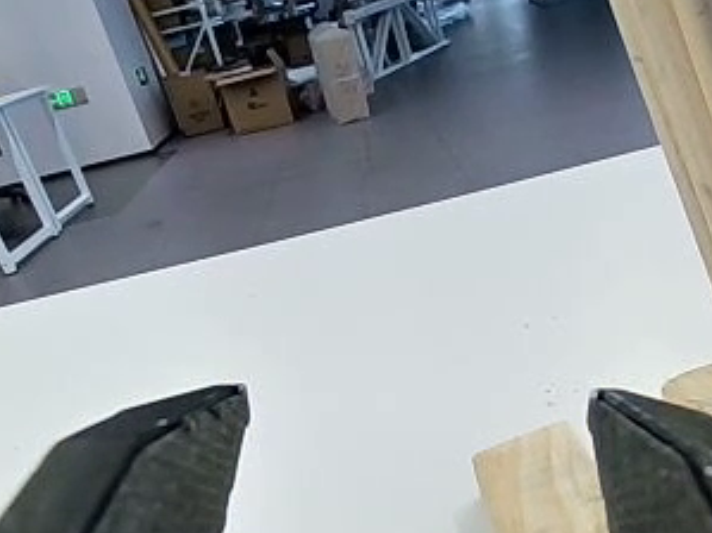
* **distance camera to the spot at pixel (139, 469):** 7.2 centimeters.
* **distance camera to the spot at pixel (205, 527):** 8.4 centimeters.
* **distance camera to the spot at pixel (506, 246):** 46.2 centimeters.
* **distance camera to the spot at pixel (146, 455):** 7.3 centimeters.
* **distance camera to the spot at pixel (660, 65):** 18.6 centimeters.
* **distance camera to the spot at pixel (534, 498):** 20.4 centimeters.
